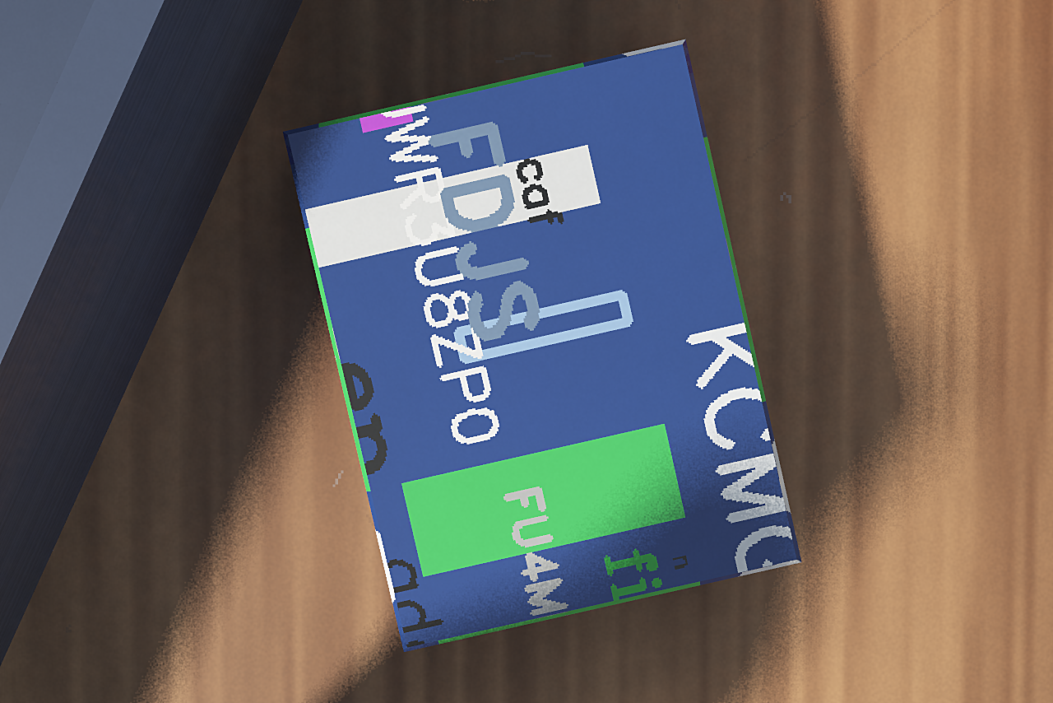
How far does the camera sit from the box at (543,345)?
24.3 cm

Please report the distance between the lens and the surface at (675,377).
24.4 cm

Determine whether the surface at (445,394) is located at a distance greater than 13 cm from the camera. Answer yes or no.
yes

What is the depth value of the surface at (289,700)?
27.3 cm

